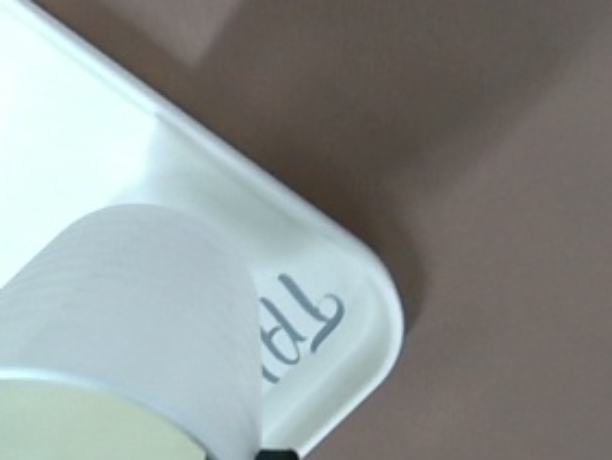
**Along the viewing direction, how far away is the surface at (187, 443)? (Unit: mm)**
About 205 mm.

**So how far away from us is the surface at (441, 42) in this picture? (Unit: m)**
The surface at (441, 42) sits about 0.224 m away.

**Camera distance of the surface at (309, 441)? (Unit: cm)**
About 27.1 cm.

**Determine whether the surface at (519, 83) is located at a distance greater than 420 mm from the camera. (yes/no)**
No

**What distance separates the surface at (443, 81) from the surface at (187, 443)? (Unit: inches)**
Looks like 4.6 in.

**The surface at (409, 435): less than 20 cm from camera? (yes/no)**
No

